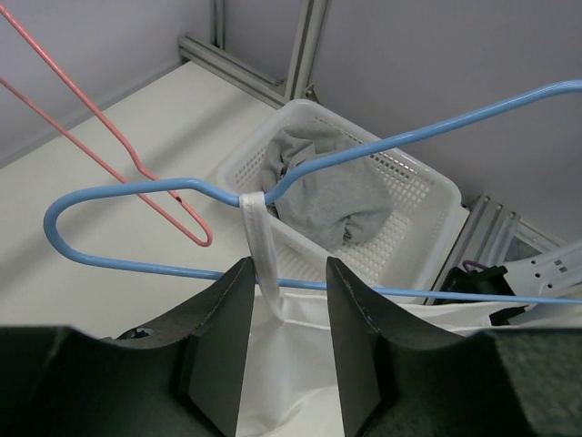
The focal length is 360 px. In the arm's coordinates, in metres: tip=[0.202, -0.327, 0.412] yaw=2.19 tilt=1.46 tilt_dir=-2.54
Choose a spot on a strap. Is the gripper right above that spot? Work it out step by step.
Strap: pixel (255, 216)
Spot straight below the gripper: (250, 394)
Gap right in the image ≈ -0.016 m
Gap up in the image ≈ 0.007 m
Image right, in the arm's axes = (cos(yaw), sin(yaw)) = (cos(2.19), sin(2.19)) = (-0.580, 0.814)
Image up, in the arm's axes = (-sin(yaw), cos(yaw)) = (-0.814, -0.580)
Move = gap right * image right + gap up * image up = -0.016 * (-0.580, 0.814) + 0.007 * (-0.814, -0.580) = (0.004, -0.017) m
New position = tip + move = (0.202, -0.327) + (0.004, -0.017) = (0.206, -0.344) m
Distance to move = sqrt(0.004^2 + (-0.017)^2) = 0.017 m
Lined up (within 0.02 m)? 0.017 < 0.02, so yes
